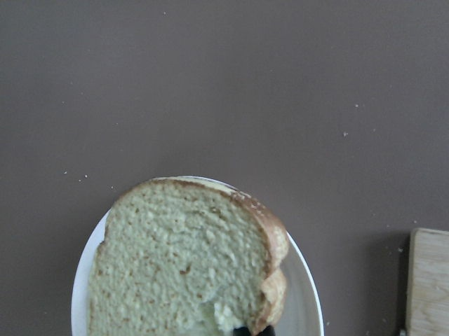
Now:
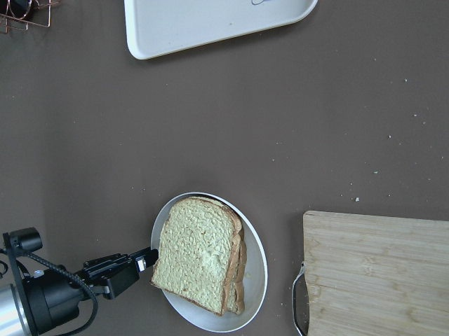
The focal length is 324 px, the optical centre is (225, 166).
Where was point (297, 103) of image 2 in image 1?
[402, 44]
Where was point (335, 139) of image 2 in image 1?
out of view
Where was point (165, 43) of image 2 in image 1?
out of view
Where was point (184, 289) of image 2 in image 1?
out of view
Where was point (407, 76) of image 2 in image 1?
out of view
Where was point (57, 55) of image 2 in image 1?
out of view
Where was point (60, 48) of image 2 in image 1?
out of view
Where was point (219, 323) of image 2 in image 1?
out of view
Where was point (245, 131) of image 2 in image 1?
[297, 87]
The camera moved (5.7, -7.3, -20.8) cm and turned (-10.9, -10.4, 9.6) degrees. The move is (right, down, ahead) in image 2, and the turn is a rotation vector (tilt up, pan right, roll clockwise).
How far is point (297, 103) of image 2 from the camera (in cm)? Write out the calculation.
In image 1: (402, 44)
Lens distortion: small
With the camera's turn undone = (402, 44) rotated by (10.9, 10.4, -9.6) degrees = (479, -98)
Shift in y = -98 - 103 = -201 px
Pixels from centre = -98 - 166 = -264 px
Depth = (focal length * move down - pixels from centre * move ahead) / shift = (324 * (-7.3) - (-264) * (-20.8)) / (-201) = (-2365.2 - 5491.2) / (-201) = -7856.4 / (-201) = 39.1 cm
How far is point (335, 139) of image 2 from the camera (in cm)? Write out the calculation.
In image 1: out of view, so can't triangulate
Estimated depth ≈ 37.0 cm
